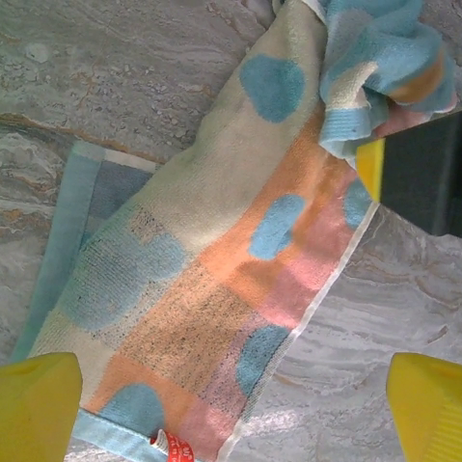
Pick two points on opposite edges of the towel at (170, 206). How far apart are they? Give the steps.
Actual size ≈ 17.4 cm
Opposite edges: (74, 148), (321, 299)
Size in pixels = √((321 − 74)² + (299 − 148)²) = 289 px
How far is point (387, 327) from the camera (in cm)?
26.9
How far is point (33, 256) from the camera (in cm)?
18.6
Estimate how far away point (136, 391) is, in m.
0.192
